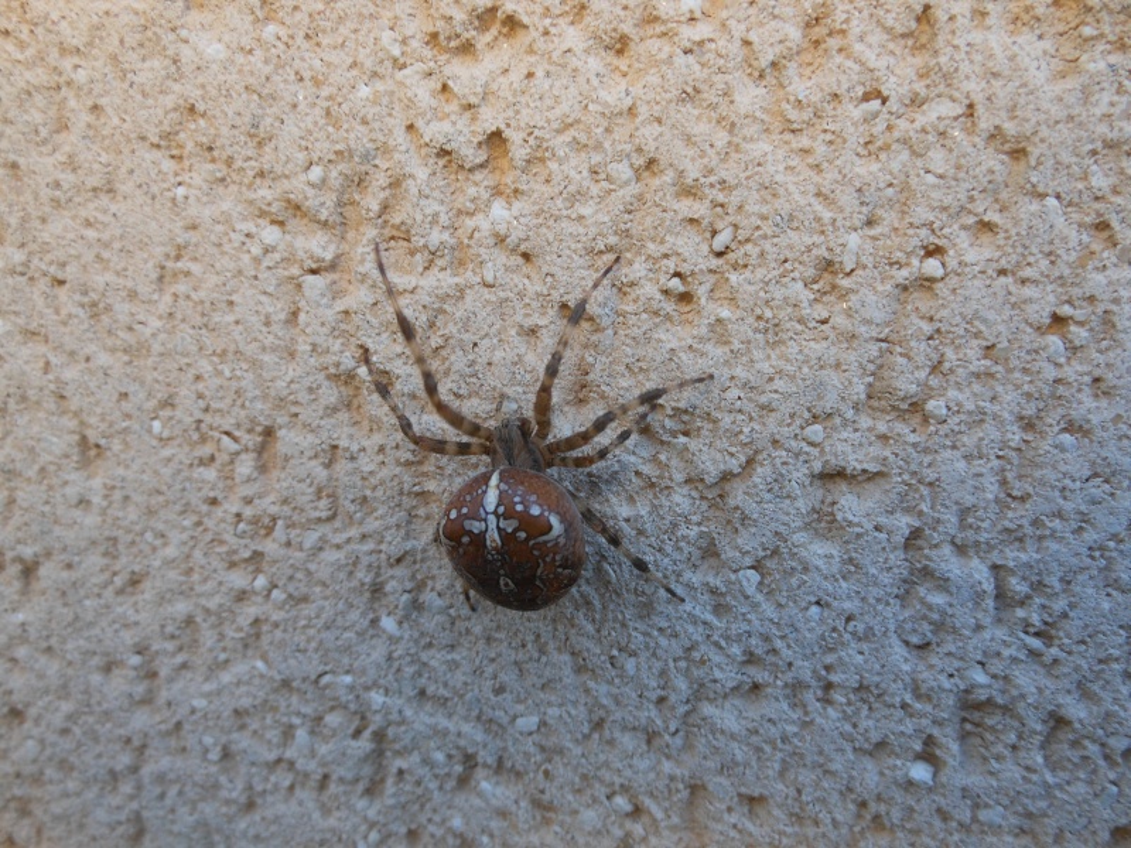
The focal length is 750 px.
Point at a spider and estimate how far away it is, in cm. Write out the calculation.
Pixel: (516, 488)
Edges: (378, 245), (553, 601)
Size in the image = sqrt((553 - 378)^2 + (601 - 245)^2) = 397 px
Physical size ≈ 3.0 cm
Distance = focal length * physical size / size in the image = 750 * 3.0 / 397 = 5.7 cm
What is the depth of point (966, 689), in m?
0.059
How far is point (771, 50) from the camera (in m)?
0.055
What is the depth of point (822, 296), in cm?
5.7
